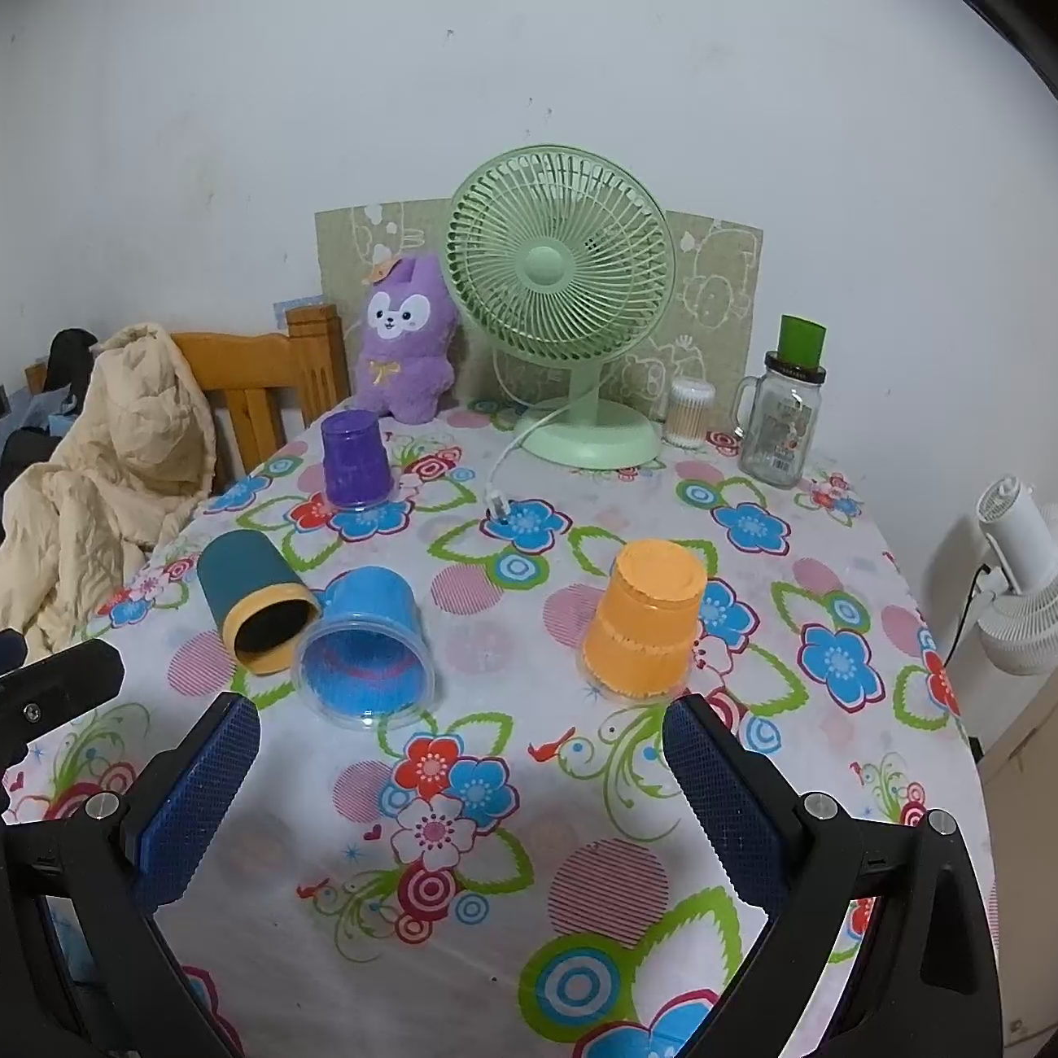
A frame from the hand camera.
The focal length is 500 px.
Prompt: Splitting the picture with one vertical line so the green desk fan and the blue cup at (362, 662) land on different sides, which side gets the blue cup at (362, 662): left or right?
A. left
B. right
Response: A. left

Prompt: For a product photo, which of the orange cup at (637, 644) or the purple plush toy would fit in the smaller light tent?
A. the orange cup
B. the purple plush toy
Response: A. the orange cup

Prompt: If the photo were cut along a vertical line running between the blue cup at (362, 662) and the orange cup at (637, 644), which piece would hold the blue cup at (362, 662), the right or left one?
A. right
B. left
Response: B. left

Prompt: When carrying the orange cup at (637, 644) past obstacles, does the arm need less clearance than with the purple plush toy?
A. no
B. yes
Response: B. yes

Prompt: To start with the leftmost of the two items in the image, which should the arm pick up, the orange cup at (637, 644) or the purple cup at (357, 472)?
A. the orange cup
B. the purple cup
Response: B. the purple cup

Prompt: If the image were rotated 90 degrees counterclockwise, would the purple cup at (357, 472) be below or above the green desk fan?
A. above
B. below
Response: B. below

